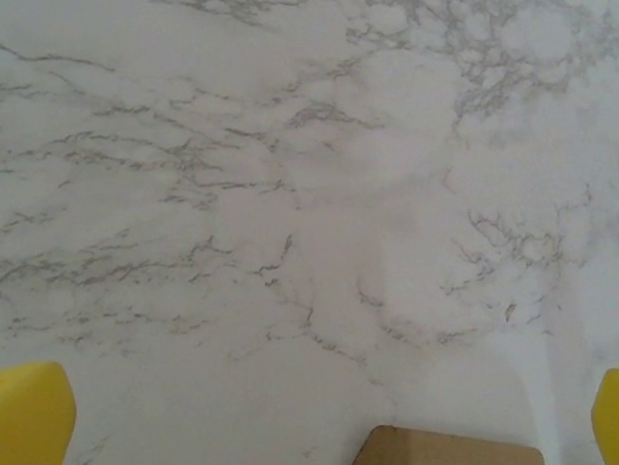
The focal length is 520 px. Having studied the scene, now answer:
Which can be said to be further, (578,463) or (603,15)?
(603,15)

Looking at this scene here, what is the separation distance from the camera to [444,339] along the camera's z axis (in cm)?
27.5

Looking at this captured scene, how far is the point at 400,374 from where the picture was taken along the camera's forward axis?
25.5 cm

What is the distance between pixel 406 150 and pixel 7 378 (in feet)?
0.85

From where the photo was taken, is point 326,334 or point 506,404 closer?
point 326,334

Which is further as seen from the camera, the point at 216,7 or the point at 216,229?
the point at 216,7

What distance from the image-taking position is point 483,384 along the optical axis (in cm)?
27.8

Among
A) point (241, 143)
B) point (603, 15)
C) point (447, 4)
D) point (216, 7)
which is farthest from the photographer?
point (603, 15)

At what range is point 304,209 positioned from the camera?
26.0cm

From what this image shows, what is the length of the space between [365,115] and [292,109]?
0.05 metres

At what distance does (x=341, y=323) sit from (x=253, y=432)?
2.56 inches

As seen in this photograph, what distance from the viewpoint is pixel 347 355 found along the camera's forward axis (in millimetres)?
244

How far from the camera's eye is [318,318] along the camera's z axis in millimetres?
243

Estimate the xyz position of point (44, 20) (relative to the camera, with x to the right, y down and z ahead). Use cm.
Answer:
(-11.5, -9.2, 22.7)

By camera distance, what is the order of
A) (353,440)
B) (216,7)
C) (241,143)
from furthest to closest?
(216,7) → (241,143) → (353,440)

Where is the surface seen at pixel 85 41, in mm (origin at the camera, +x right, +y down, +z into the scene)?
(-100, -85, 233)

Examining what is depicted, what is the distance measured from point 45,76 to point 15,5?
3.4 cm

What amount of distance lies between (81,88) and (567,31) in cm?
43.8

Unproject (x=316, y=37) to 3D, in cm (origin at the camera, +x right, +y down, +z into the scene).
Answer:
(0.4, -11.4, 30.4)

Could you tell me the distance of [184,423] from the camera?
0.656 feet

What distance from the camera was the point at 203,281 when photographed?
0.22m

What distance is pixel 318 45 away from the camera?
0.995ft

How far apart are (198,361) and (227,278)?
37mm
